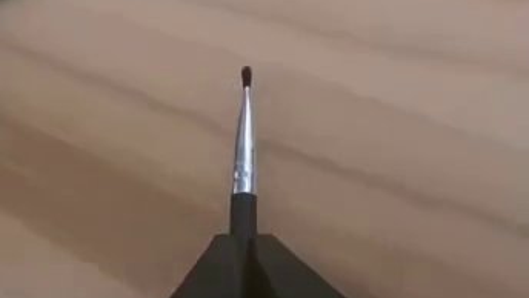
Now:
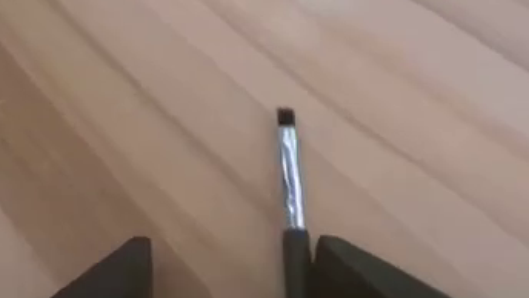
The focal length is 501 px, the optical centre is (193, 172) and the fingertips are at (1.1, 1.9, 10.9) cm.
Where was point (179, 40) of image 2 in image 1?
[166, 36]
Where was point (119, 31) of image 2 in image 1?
[109, 54]
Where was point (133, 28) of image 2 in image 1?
[120, 45]
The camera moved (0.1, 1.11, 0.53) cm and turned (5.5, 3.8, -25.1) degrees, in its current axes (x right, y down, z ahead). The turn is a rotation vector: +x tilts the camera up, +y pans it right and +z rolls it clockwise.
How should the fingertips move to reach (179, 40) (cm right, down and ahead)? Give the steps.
In image 1: (166, 36)
Lens distortion: small
With the camera's turn undone = (166, 36) rotated by (-5.5, -3.8, 25.1) degrees = (183, 79)
Disparity in y = 79 - 40 = 39 px
Pixels from centre = 79 - 172 = -93 px
Depth = (focal length · move down - pixels from centre · move ahead) / disparity = (501 · 1.11 - (-93) · 0.53) / 39 = (556.11 - (-49.29)) / 39 = 605.4 / 39 = 15.5 cm
Right of the camera = (x - centre x) · depth / focal length = (179 - 193) · 15.5 / 501 = -0.4 cm
Down from the camera = (y - centre y) · depth / focal length = (40 - 172) · 15.5 / 501 = -4.1 cm
From the fingertips = (right, down, depth) - fingertips = (-0.4, -4.1, 15.5) - (1.1, 1.9, 10.9) = (-1.5, -6.0, 4.6) cm
Between the fingers? no
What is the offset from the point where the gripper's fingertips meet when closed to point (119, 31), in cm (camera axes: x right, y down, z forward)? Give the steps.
In image 1: (109, 54)
Lens distortion: small
With the camera's turn undone = (109, 54) rotated by (-5.5, -3.8, 25.1) degrees = (125, 70)
Disparity in y = 70 - 31 = 39 px
Pixels from centre = 70 - 172 = -102 px
Depth = (focal length · move down - pixels from centre · move ahead) / disparity = (501 · 1.11 - (-102) · 0.53) / 39 = (556.11 - (-54.06)) / 39 = 610.17 / 39 = 15.6 cm
Right of the camera = (x - centre x) · depth / focal length = (119 - 193) · 15.6 / 501 = -2.3 cm
Down from the camera = (y - centre y) · depth / focal length = (31 - 172) · 15.6 / 501 = -4.4 cm
From the fingertips = (right, down, depth) - fingertips = (-2.3, -4.4, 15.6) - (1.1, 1.9, 10.9) = (-3.4, -6.3, 4.7) cm
Between the fingers? no
